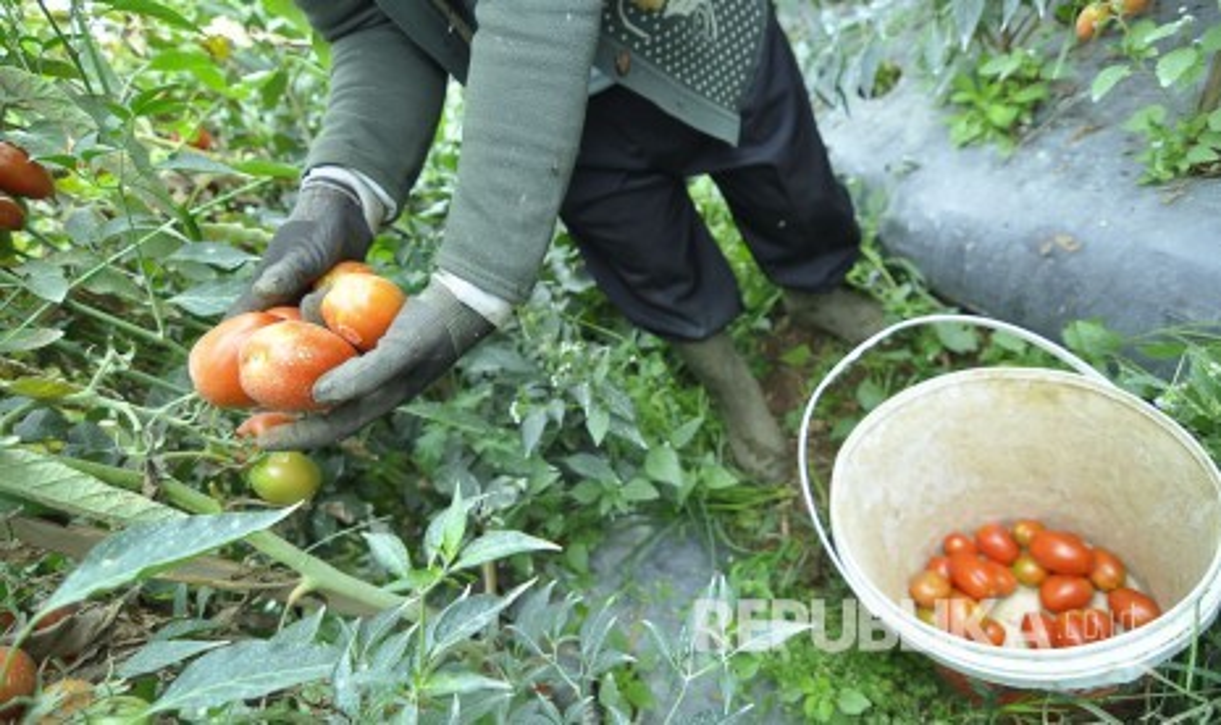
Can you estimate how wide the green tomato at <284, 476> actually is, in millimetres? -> The green tomato at <284, 476>: about 41 mm.
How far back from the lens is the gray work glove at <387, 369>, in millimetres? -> Its depth is about 974 mm.
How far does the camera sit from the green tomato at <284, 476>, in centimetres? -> Roughly 105.1 cm.
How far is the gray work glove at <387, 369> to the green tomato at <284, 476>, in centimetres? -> 14.6 cm or so.
